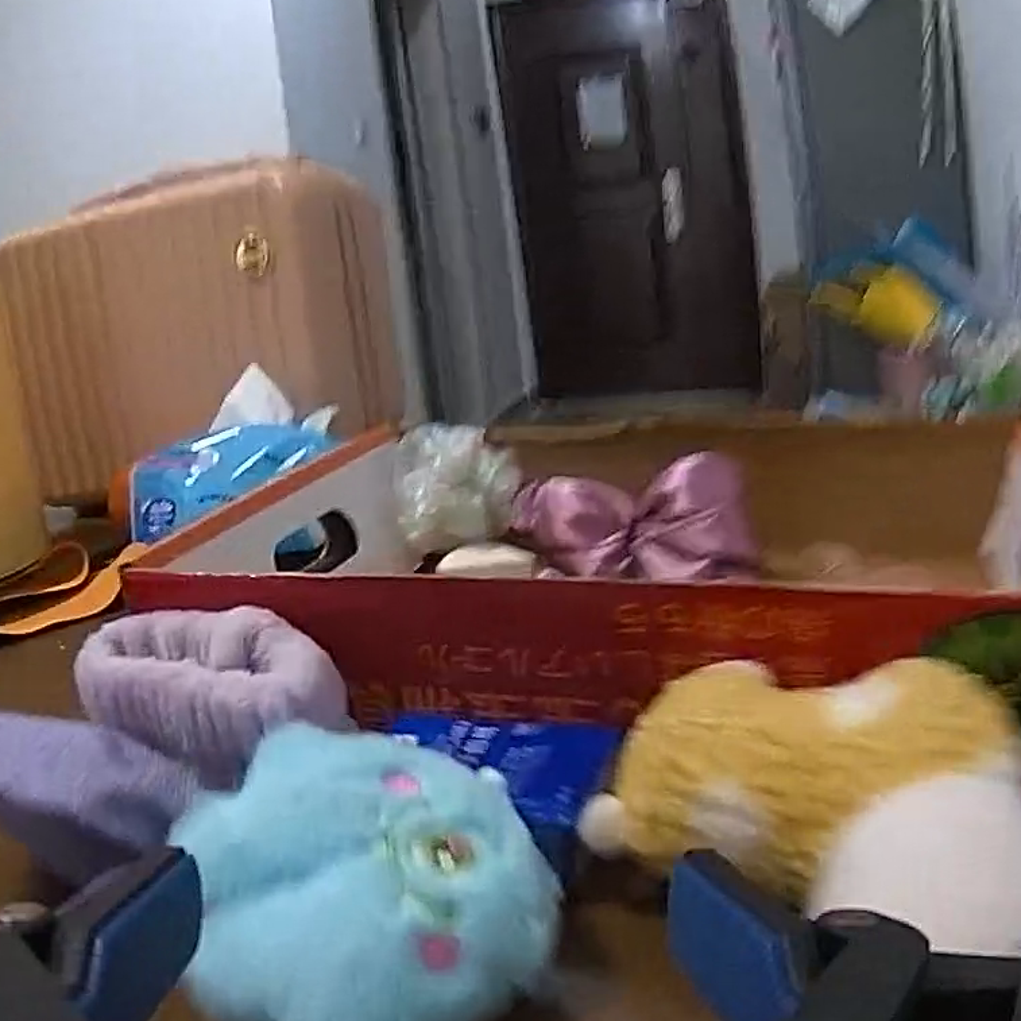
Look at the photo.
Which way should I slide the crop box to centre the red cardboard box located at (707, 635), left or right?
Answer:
right
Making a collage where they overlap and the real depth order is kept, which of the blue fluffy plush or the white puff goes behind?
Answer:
the white puff
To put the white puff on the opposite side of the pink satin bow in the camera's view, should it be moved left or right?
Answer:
right
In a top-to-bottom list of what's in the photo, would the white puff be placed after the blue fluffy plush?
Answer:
no
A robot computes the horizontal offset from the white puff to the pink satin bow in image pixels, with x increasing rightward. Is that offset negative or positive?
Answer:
positive
